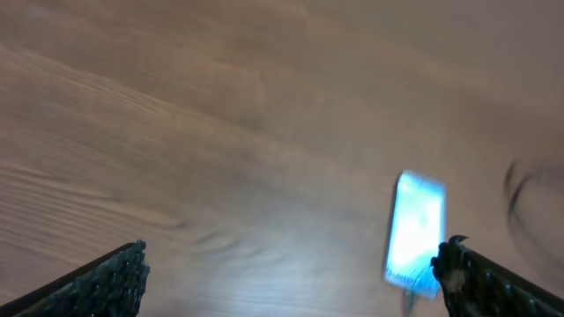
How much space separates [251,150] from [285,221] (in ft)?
0.380

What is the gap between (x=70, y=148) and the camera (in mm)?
368

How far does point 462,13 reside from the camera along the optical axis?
0.565m

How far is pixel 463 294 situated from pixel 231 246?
29.7 cm

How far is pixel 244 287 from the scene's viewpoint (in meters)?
0.329

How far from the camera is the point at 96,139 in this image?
381 millimetres

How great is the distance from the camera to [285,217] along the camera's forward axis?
1.252ft

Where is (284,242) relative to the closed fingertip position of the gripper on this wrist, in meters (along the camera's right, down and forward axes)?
(0.003, 0.073, 0.269)

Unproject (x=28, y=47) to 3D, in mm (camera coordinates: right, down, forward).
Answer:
(-387, -170, 432)

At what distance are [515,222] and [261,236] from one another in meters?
0.412

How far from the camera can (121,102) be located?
1.365 ft

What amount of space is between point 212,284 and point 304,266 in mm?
111

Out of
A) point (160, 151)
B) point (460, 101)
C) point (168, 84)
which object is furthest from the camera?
point (460, 101)

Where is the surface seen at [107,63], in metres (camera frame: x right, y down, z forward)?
(-0.275, -0.149, 0.445)

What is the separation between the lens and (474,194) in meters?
0.468

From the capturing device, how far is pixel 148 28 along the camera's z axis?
0.500 meters

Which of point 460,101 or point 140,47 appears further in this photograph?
point 460,101

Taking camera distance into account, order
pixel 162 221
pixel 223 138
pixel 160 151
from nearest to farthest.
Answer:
pixel 162 221
pixel 160 151
pixel 223 138

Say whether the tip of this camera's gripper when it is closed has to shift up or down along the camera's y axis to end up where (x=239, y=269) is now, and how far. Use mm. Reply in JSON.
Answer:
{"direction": "down", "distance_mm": 98}

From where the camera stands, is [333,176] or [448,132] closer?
[333,176]

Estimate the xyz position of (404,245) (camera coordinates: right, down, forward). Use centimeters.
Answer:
(16.7, 11.8, 39.0)

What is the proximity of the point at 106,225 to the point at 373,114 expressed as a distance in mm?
438

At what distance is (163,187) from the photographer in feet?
1.208

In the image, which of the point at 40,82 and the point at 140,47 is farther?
the point at 140,47

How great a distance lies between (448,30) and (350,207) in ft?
1.513

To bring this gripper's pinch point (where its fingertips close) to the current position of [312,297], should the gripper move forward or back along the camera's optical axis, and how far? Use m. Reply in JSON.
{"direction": "forward", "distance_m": 0.244}

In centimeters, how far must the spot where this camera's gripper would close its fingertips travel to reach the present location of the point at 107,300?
5.0
